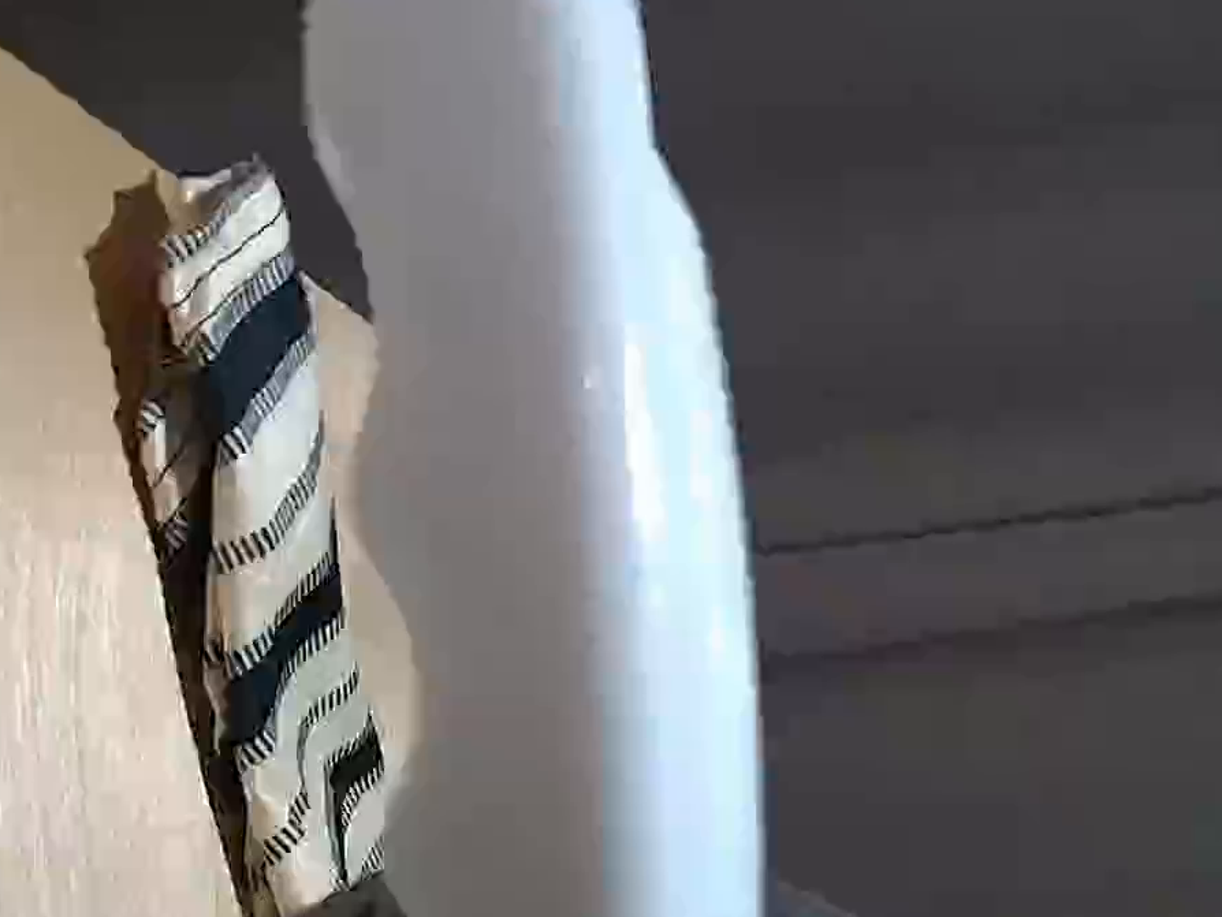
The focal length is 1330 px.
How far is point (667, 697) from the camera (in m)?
0.09
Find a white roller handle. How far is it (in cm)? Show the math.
Location: (546, 521)
Edge pixels: (358, 491), (733, 448)
Size in pixels = sqrt((733 - 358)^2 + (491 - 448)^2) = 377 px
Real size: about 2.6 cm
Depth = focal length * real size / size in pixels = 1330 * 2.6 / 377 = 9.2 cm
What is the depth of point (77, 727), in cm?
20.9
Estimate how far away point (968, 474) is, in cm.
100.2
